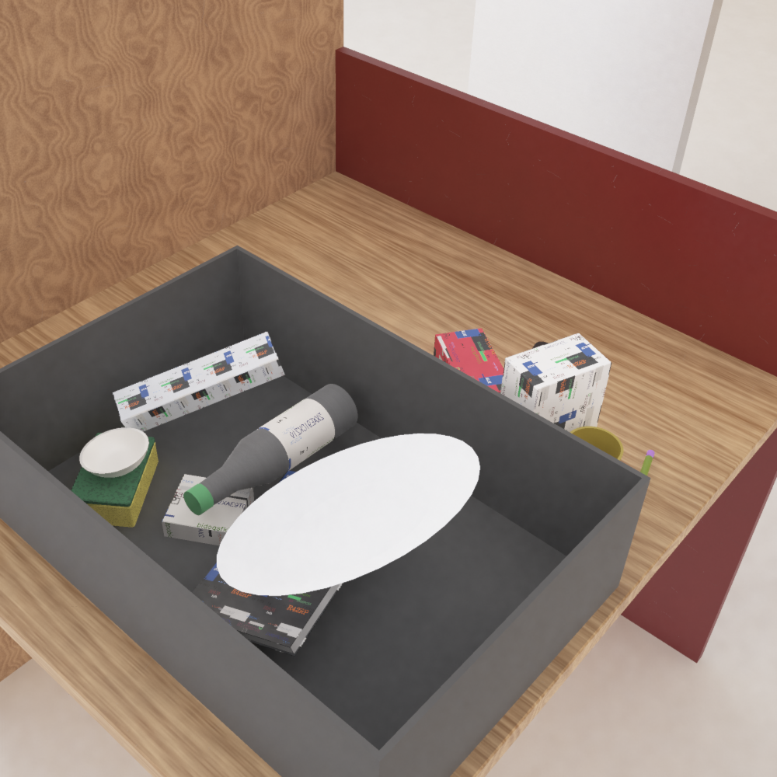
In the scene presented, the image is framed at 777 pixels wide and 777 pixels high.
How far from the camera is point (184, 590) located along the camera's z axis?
0.845 metres

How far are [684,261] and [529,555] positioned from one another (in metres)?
0.516

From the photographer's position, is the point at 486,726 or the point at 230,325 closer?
the point at 486,726

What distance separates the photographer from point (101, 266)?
143.7 cm

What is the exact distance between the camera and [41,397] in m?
1.113

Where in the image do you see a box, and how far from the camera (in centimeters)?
[198, 383], 113.9 centimeters

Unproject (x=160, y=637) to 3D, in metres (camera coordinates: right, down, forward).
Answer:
(-0.218, 0.238, 0.940)

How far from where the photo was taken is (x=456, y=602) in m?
1.050

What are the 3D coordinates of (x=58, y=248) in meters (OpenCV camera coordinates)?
(-0.456, -0.194, 1.362)

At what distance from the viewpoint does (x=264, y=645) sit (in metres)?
0.965

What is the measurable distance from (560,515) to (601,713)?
29.56 inches

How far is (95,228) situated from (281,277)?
0.350 metres

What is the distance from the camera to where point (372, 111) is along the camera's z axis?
1624 mm

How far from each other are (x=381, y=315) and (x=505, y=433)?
1.375 ft

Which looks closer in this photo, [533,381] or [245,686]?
[245,686]

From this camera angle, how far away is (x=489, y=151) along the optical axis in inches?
59.14

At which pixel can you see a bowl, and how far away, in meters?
(114, 452), 1.138 meters

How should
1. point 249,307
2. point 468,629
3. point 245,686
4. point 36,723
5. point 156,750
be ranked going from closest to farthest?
point 245,686 → point 156,750 → point 468,629 → point 249,307 → point 36,723

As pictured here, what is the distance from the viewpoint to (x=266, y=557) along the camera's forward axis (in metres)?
0.910
